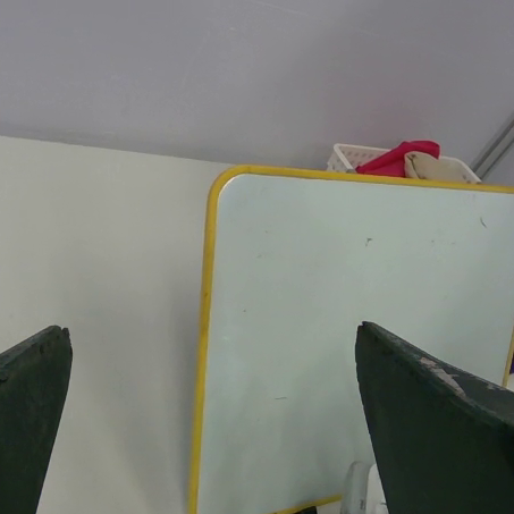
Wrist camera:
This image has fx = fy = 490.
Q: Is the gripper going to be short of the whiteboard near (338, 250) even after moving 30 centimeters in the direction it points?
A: nope
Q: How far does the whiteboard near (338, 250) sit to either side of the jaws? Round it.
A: 9 centimeters to the right
